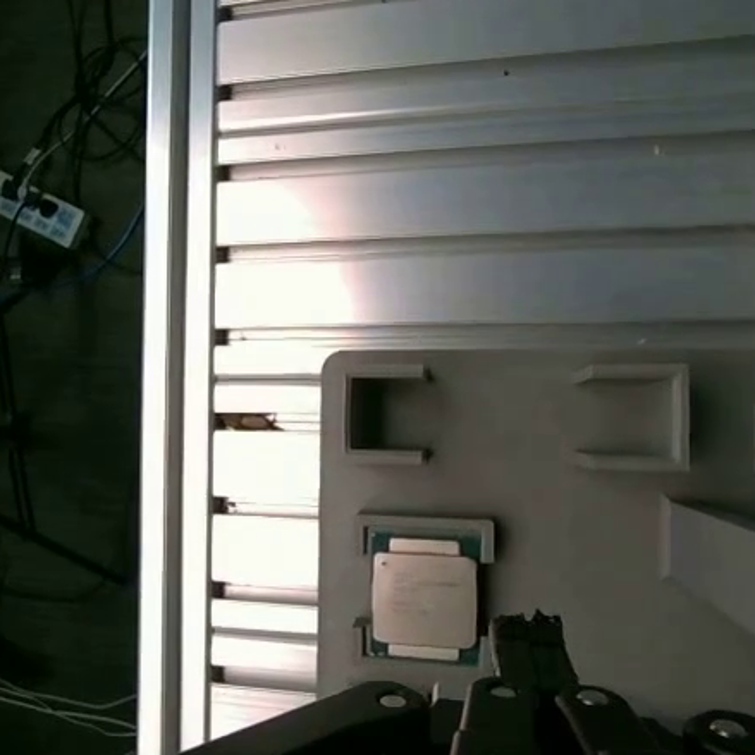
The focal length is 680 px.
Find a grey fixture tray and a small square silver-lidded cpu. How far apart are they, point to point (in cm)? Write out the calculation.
Grey fixture tray: at (573, 451), depth ≈ 27.5 cm
Small square silver-lidded cpu: at (423, 594), depth ≈ 27.2 cm
Gap across the image ≈ 8.3 cm
Depth gap = 27.5 − 27.2 = 0.3 cm
Straight-line distance = √(gap across the image² + depth gap²) = √(8.3² + 0.3²) = 8.3 cm
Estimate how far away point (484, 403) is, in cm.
28.4
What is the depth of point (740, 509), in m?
0.259
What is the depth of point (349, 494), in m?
0.292
